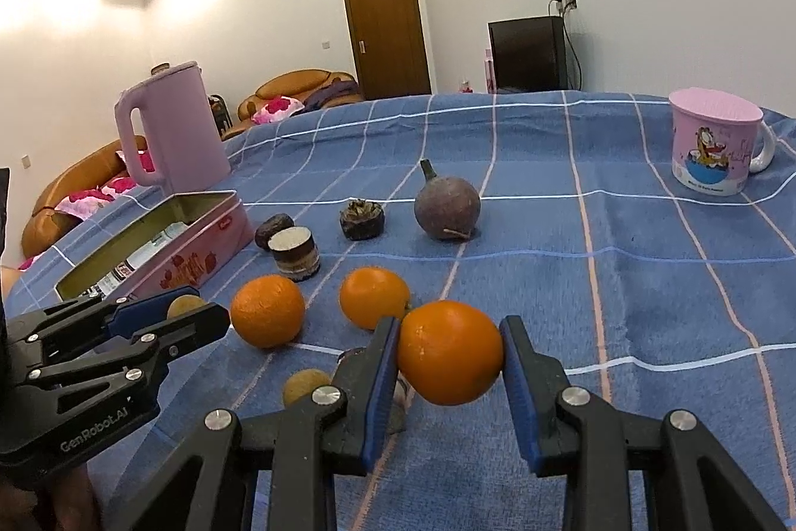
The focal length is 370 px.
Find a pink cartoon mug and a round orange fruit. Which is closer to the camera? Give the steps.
Pink cartoon mug: at (718, 126), depth ≈ 24.7 cm
Round orange fruit: at (371, 292), depth ≈ 19.1 cm
Comparison: 19.1 < 24.7
Closer to the camera: round orange fruit
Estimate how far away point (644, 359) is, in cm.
14.8
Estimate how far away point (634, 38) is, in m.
1.12
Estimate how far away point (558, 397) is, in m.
0.08
